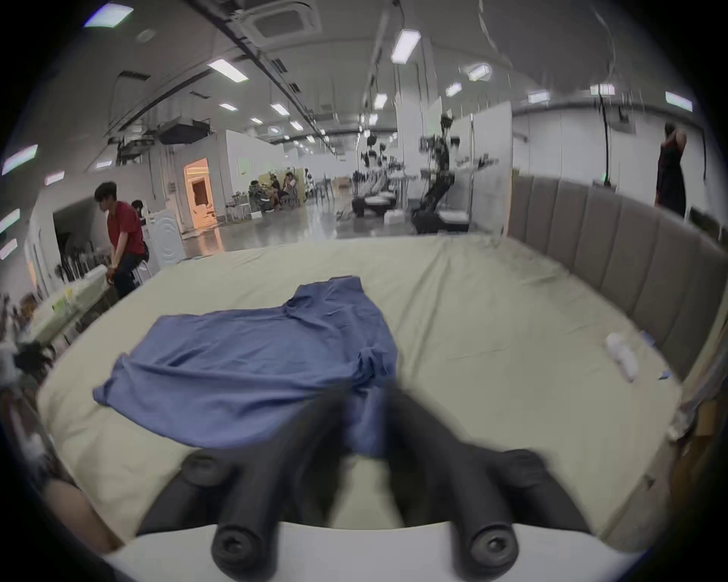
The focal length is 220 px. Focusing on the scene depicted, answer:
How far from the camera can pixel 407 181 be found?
3511 millimetres

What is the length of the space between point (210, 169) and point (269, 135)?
2.524m

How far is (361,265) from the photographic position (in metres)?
0.705

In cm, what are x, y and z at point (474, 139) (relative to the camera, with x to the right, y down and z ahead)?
(167.5, -230.3, 244.7)

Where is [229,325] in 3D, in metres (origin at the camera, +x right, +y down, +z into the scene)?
(-0.308, 0.077, 0.428)

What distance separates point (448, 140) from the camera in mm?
1854

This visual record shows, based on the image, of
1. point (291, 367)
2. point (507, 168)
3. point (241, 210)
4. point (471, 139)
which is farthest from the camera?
point (241, 210)

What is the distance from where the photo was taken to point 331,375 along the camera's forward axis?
0.309 meters

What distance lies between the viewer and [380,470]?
18.7 centimetres

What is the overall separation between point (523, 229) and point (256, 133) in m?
8.986

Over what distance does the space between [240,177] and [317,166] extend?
2758mm

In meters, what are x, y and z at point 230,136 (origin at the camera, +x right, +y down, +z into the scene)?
(-4.341, -5.040, 4.921)

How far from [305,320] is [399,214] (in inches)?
126.75

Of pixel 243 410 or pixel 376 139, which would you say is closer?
pixel 243 410

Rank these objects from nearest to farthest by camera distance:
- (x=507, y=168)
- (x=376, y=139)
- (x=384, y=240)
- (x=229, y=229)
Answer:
(x=384, y=240) → (x=507, y=168) → (x=376, y=139) → (x=229, y=229)

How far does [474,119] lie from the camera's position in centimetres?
228.4

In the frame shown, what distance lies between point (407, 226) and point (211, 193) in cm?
670.5

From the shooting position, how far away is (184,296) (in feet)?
1.890

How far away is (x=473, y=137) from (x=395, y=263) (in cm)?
326.5

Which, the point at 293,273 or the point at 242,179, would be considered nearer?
the point at 293,273

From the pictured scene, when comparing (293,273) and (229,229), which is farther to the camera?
(229,229)

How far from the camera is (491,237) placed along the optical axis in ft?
3.211

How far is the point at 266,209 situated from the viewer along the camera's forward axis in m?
5.880
